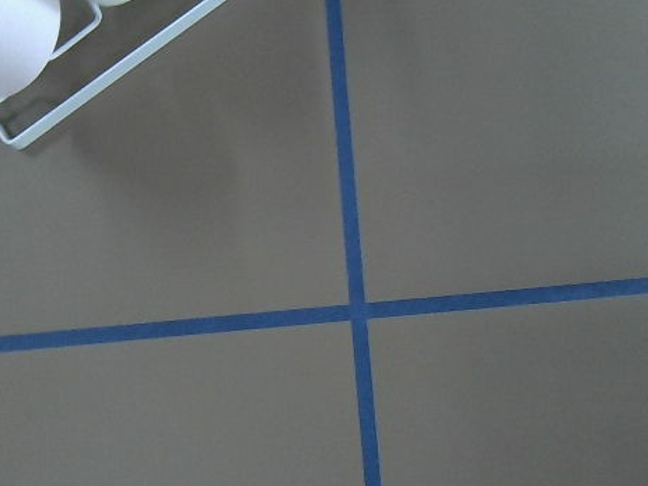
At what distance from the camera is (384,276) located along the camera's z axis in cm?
40.1

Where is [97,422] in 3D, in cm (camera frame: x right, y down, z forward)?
(-14.0, 11.1, 40.0)

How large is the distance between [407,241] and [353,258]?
35 millimetres

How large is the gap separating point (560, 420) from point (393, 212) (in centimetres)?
16.4

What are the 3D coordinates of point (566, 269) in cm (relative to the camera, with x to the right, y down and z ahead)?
(15.0, 1.7, 40.3)

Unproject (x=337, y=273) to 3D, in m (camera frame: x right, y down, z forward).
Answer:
(0.009, 0.019, 0.402)

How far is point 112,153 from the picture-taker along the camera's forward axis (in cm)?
41.0

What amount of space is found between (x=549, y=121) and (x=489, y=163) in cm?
4.7

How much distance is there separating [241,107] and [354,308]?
145 millimetres

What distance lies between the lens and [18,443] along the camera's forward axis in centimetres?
40.0

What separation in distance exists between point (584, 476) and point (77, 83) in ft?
1.302

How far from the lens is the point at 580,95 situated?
1.353 ft

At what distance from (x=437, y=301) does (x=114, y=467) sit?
0.732 feet

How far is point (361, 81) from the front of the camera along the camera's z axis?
1.357 feet

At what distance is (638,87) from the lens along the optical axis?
1.354 feet

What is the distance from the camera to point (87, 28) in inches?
16.18

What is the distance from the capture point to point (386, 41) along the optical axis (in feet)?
1.366

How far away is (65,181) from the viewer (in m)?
0.409
